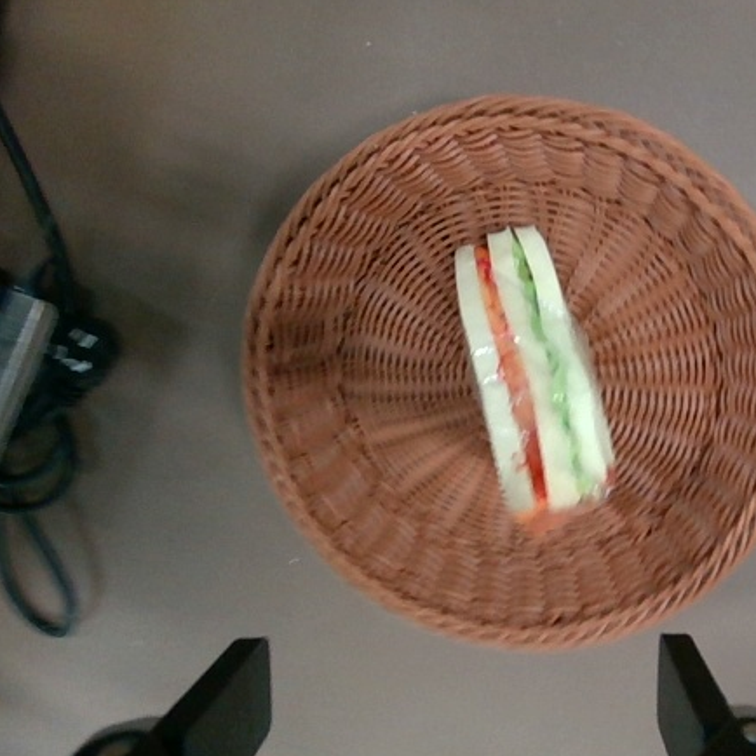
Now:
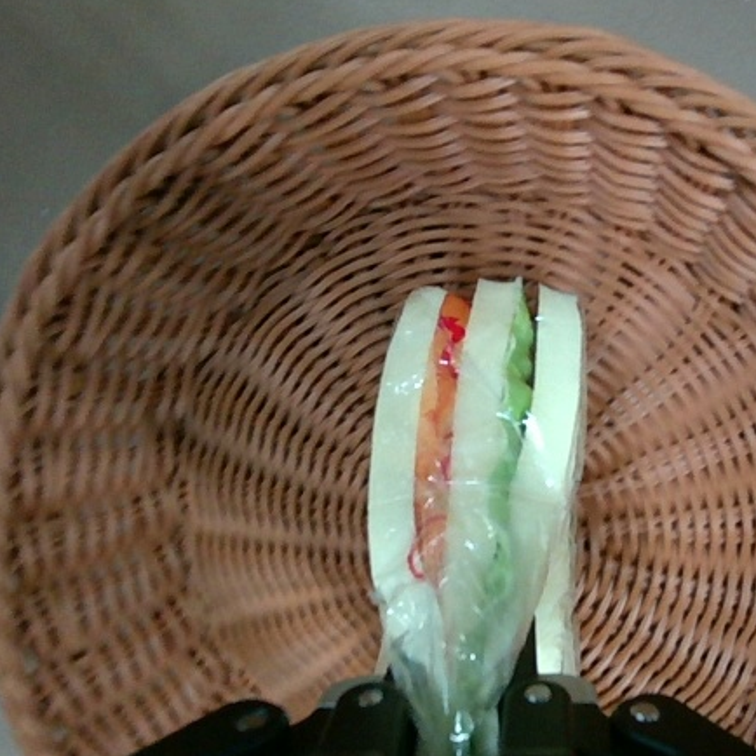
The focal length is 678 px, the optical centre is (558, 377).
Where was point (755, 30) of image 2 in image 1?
[571, 38]
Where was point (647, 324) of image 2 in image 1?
[573, 231]
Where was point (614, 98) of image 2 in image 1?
[506, 125]
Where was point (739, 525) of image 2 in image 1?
[666, 321]
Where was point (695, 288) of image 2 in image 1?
[592, 200]
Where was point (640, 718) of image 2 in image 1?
on the gripper
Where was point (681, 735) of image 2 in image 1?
on the gripper
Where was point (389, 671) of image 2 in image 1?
on the gripper
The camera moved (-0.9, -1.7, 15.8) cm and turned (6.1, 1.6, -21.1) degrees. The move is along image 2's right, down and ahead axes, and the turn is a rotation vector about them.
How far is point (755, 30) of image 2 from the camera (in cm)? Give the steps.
In image 1: (571, 38)
Lens distortion: small
With the camera's turn undone = (571, 38) rotated by (-6.1, -1.6, 21.1) degrees = (655, 146)
Disparity in y = 146 - 30 = 116 px
Pixels from centre = 146 - 377 = -231 px
Depth = (focal length * move down - pixels from centre * move ahead) / disparity = (678 * (-1.7) - (-231) * 15.8) / 116 = (-1152.6 - (-3649.8)) / 116 = 2497.2 / 116 = 21.5 cm
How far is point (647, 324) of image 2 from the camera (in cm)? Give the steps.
In image 1: (573, 231)
Lens distortion: small
With the camera's turn undone = (573, 231) rotated by (-6.1, -1.6, 21.1) degrees = (592, 315)
Disparity in x = 592 - 647 = -55 px
Pixels from centre = 592 - 558 = 34 px
Depth = (focal length * move right - pixels from centre * move ahead) / disparity = (678 * (-0.9) - 34 * 15.8) / (-55) = (-610.2 - 537.2) / (-55) = -1147.4 / (-55) = 20.9 cm
